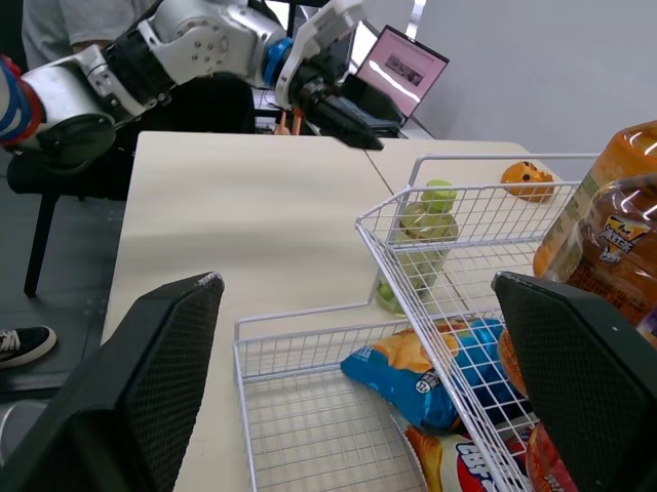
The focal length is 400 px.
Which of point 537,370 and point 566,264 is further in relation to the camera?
point 566,264

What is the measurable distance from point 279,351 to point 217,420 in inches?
3.30

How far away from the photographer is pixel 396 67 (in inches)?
45.53

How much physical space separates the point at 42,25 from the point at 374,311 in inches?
38.47

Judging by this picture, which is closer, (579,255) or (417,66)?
(579,255)

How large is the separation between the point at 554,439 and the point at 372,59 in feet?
4.282

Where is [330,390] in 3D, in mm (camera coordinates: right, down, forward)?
(-1, 127, 358)

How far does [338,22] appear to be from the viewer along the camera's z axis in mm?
326

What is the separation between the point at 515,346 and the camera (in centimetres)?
9.6

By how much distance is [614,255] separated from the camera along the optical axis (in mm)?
161

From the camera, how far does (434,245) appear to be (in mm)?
311

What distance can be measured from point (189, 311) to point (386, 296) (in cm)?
36.6

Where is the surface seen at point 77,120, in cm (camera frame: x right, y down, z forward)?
(-21.1, -10.6, 33.1)

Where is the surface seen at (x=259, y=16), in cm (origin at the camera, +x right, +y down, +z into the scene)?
(-6.6, -21.4, 36.9)

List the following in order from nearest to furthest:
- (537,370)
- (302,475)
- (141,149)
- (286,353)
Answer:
(537,370) → (302,475) → (286,353) → (141,149)

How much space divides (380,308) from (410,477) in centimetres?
17.3

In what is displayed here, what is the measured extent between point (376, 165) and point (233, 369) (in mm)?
439

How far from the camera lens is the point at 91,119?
1.104 feet

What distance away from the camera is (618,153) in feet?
0.737

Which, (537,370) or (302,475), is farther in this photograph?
(302,475)

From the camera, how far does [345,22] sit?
0.325 metres

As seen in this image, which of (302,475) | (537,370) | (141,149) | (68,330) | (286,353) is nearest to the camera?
(537,370)

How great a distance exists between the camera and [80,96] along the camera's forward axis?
0.336 metres
